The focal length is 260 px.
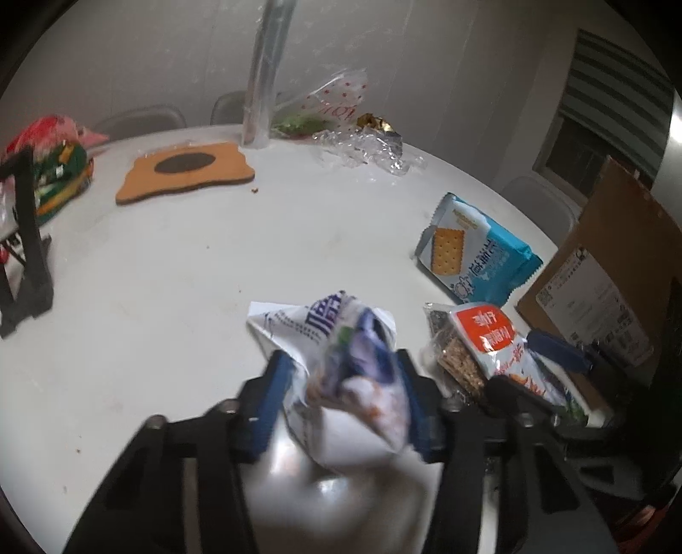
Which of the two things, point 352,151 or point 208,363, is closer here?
point 208,363

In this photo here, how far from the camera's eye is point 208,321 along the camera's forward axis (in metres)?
0.150

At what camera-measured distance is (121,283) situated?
0.149 metres

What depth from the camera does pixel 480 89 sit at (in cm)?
106.3

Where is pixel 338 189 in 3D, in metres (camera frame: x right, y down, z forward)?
(-0.002, -0.130, 0.327)

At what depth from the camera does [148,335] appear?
13.0 centimetres

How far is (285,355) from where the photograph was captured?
11.6 centimetres

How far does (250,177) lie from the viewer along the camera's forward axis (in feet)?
0.999

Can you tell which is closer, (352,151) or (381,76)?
(352,151)

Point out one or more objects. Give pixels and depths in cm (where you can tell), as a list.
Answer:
- matt cork-like mat (183, 171): 27.8 cm
- shiny blue plastic cracker pack (473, 252): 19.0 cm
- smooth white table (170, 264): 17.4 cm
- crinkled white film bag (341, 341)
- crumpled white-and-blue snack bag (341, 362): 10.2 cm

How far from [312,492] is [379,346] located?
79 mm

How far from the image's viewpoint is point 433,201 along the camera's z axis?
0.379 meters

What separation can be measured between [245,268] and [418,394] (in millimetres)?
153

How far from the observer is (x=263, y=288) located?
18.0 cm

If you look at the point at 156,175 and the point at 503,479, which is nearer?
the point at 503,479

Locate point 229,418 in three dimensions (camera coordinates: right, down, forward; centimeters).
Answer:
(-3.6, 4.3, 7.2)

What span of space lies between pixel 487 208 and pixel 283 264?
0.444 meters

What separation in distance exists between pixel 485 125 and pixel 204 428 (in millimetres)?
1943
